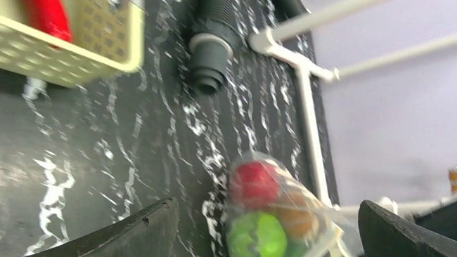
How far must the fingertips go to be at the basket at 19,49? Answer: 207 millimetres.
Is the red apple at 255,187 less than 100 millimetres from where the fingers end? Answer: No.
